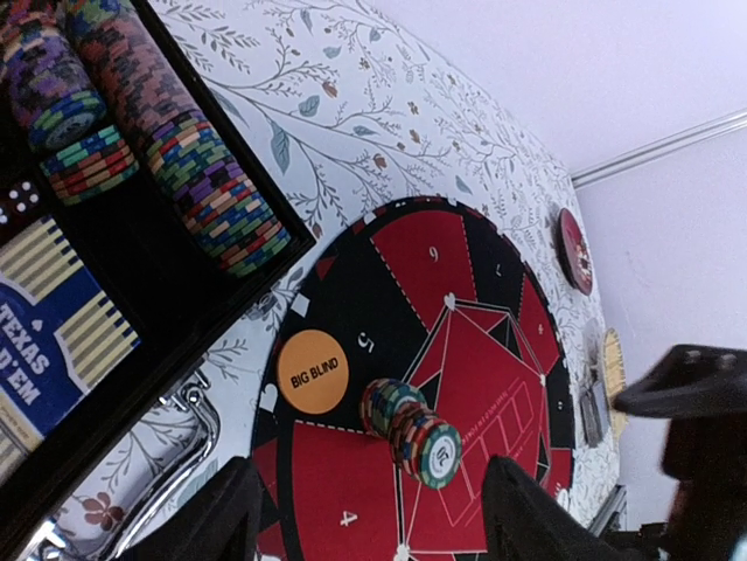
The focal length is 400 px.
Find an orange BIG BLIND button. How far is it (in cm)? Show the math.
Location: (312, 361)
Edge pixels: (312, 330), (312, 413)
Apparent size = 413 − 330 = 83 px
True size ≈ 4.8 cm
Depth = focal length × true size ÷ apparent size = 400 × 4.8 ÷ 83 = 23.1 cm
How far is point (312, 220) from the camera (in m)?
0.26
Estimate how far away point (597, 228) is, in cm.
83.1
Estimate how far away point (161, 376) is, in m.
0.13
